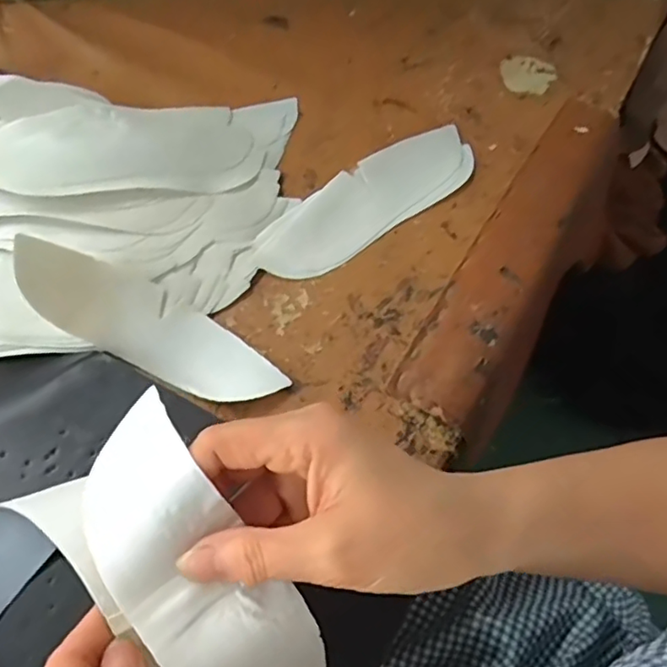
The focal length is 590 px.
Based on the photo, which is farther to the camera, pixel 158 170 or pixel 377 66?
pixel 377 66

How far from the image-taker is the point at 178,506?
233 mm

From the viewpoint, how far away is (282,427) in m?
0.235

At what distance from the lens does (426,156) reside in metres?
0.488

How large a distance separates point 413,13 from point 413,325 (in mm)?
336

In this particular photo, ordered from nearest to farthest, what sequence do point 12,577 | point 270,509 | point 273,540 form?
point 273,540
point 270,509
point 12,577

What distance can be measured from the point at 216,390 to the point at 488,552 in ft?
0.728

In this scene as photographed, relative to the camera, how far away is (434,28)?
1.857 feet

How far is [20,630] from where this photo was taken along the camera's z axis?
1.060 ft

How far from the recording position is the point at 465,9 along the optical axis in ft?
1.923

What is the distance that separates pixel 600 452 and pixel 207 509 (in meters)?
0.209

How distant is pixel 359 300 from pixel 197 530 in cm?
24.1

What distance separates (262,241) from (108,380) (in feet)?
0.493

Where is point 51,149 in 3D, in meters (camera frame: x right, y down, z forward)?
(-0.201, -0.131, 0.423)

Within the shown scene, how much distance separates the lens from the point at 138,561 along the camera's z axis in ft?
0.751

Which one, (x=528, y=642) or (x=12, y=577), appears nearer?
(x=12, y=577)

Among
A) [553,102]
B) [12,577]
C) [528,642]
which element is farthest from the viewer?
[553,102]

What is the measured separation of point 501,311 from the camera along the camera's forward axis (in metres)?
0.435

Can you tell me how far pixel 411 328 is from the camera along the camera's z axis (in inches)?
17.03

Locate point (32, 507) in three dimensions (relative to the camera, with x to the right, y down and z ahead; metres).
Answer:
(-0.150, 0.087, 0.295)

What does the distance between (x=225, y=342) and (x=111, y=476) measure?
0.613 ft

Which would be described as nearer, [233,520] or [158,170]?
[233,520]

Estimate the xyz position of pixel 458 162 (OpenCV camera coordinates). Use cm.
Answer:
(10.4, -14.3, 49.6)
